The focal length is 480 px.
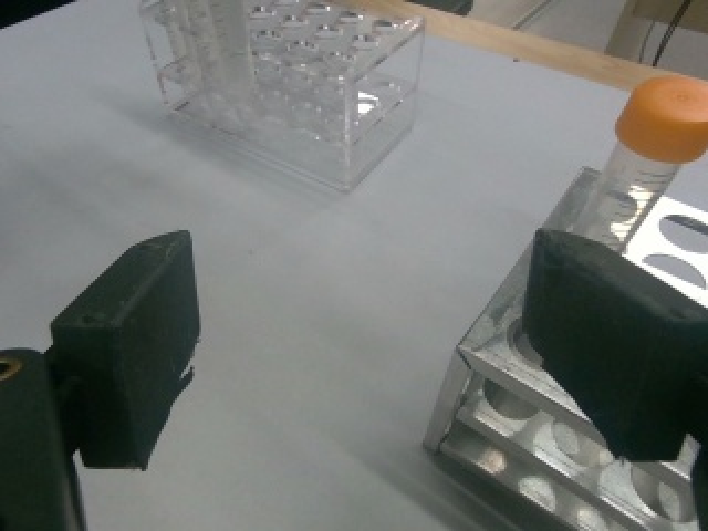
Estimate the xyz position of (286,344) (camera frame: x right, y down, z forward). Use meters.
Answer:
(-0.031, 0.035, 0.216)

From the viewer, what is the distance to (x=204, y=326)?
220 mm

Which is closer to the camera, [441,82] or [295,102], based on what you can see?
[295,102]

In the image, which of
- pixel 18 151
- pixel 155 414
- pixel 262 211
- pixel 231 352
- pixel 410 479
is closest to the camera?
pixel 155 414

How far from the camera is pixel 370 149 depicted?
30.0 cm

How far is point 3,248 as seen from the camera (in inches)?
9.68

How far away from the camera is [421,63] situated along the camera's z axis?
0.392 m

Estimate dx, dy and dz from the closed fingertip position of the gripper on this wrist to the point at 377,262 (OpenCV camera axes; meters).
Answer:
(0.009, -0.008, 0.138)

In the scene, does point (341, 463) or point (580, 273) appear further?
point (341, 463)

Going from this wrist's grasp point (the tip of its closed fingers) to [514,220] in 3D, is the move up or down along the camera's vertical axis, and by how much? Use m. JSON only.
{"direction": "up", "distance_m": 0.032}

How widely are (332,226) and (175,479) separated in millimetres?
146

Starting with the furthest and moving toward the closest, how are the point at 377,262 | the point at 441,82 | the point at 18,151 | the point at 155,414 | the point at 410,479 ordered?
the point at 441,82, the point at 18,151, the point at 377,262, the point at 410,479, the point at 155,414

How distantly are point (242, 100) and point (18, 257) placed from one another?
0.152m

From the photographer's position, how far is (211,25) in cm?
26.8

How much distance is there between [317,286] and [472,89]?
0.219m

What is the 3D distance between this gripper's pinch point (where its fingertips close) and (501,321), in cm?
4.9

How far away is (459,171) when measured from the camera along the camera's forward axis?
302 mm

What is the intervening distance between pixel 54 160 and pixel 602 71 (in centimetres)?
44.5

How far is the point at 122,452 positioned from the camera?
0.069 metres

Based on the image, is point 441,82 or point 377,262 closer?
point 377,262

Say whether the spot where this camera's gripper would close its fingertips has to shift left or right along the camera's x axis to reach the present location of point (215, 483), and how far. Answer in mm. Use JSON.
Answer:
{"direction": "left", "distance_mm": 54}

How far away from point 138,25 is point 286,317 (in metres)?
0.362

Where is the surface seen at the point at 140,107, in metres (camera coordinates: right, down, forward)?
(-0.156, -0.115, 0.341)

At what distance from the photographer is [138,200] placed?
0.275m

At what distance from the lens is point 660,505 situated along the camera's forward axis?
138 mm

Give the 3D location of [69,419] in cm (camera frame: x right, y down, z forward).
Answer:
(-3.9, 2.1, 6.3)

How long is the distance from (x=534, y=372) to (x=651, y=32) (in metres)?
1.557
